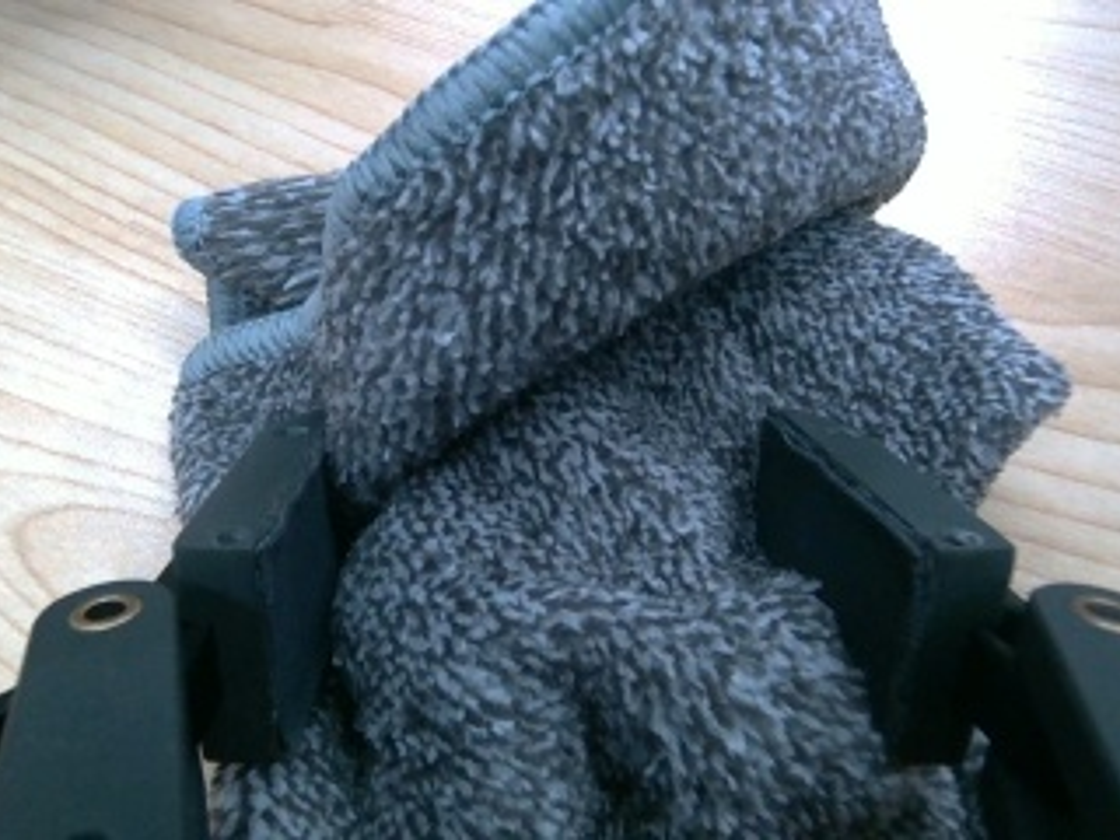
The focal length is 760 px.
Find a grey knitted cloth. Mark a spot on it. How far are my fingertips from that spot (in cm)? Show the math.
Where the fingertips would meet: at (551, 478), depth ≈ 11.2 cm
Grey knitted cloth: at (593, 271), depth ≈ 7.7 cm
Forward = object depth − fingertip depth = 7.7 − 11.2 = -3.5 cm
Right of the fingertips ≈ 0.1 cm
Down from the fingertips ≈ -2.4 cm
Total distance = √(forward² + right² + down²) = √((-3.5)² + 0.1² + (-2.4)²) = 4.2 cm
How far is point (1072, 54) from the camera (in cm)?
17.9
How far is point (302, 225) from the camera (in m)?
0.105
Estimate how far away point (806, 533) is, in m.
0.079
